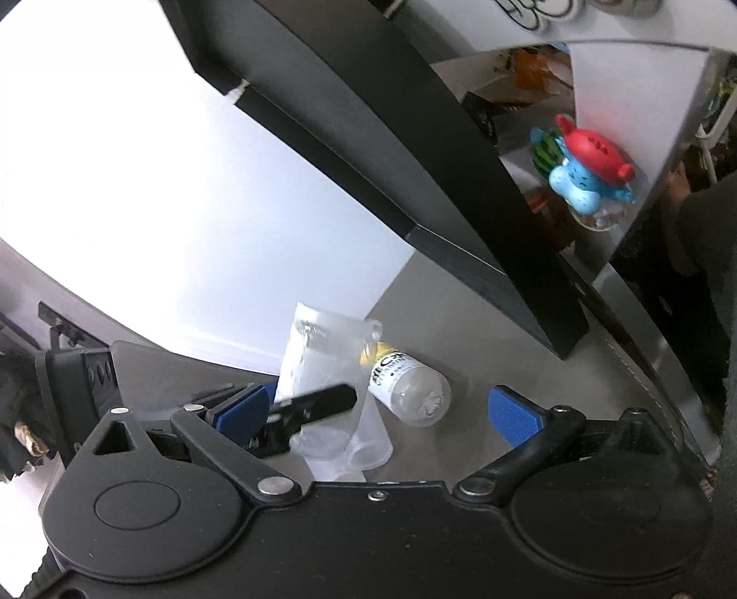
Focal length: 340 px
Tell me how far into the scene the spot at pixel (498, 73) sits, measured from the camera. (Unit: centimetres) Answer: 37.2 cm
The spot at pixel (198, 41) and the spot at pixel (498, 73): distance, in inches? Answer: 15.1 in
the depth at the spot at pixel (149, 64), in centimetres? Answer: 31.2 cm
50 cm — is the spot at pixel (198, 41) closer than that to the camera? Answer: yes
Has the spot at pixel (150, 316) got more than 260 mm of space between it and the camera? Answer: yes
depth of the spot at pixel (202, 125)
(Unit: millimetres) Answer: 389 mm
